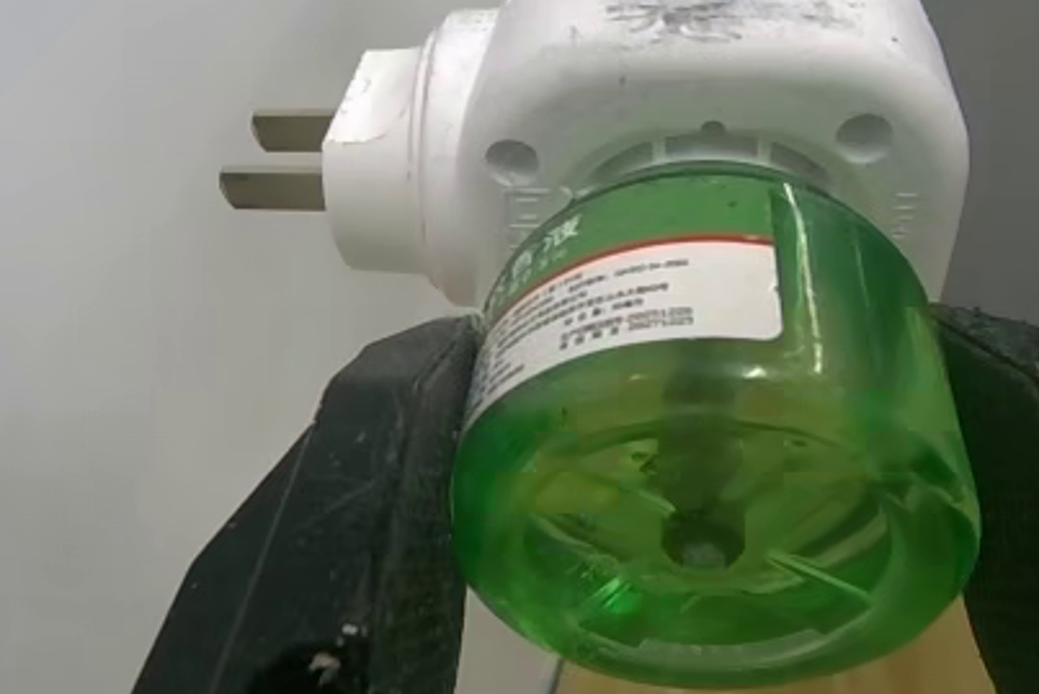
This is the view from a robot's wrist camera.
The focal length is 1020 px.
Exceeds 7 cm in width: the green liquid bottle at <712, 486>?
No

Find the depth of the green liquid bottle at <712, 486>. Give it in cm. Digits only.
7.5

